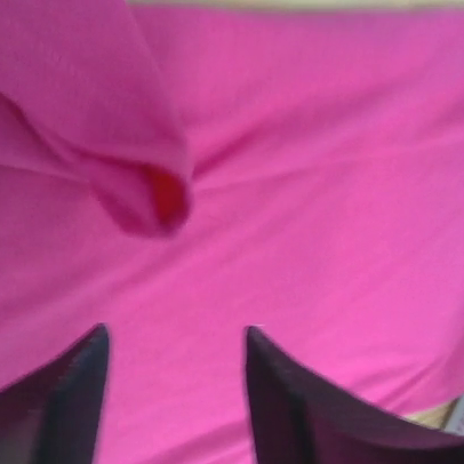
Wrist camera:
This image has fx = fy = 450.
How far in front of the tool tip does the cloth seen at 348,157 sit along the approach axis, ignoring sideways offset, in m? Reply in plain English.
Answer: Measured along the approach axis, the fingertips are short of the cloth seen at 348,157 by 0.15 m.
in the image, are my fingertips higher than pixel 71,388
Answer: Yes.
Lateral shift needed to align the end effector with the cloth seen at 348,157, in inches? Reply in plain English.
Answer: The TCP must translate sideways to align with the cloth seen at 348,157, by 4 in to the right.
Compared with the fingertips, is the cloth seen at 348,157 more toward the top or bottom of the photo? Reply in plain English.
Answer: The cloth seen at 348,157 is closer to the top edge than the fingertips.
